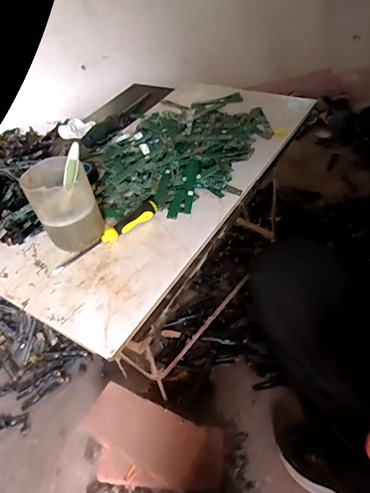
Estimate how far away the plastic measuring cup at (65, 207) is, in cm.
49.9
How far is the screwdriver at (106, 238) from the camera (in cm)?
52.1
